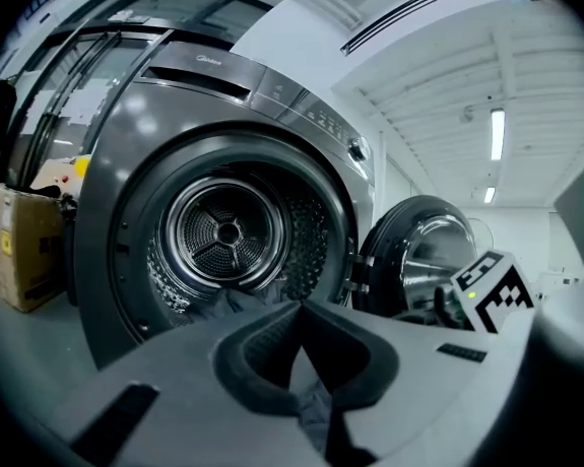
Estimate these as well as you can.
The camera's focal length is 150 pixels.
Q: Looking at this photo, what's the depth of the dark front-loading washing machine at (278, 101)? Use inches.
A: 8.4in
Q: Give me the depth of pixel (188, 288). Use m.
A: 0.533m
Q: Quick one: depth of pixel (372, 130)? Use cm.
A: 179.9cm
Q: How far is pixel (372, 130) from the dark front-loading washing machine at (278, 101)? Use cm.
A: 235.6cm
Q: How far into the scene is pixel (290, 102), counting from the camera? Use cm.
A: 22.5cm
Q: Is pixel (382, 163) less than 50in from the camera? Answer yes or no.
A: No
